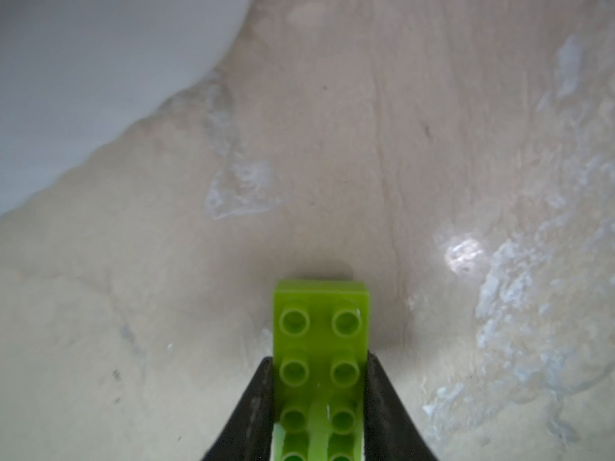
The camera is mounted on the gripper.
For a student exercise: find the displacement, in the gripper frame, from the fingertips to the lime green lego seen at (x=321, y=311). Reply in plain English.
To get to the lime green lego seen at (x=321, y=311): 0.0 in to the right, 1.1 in up and 0.1 in forward.
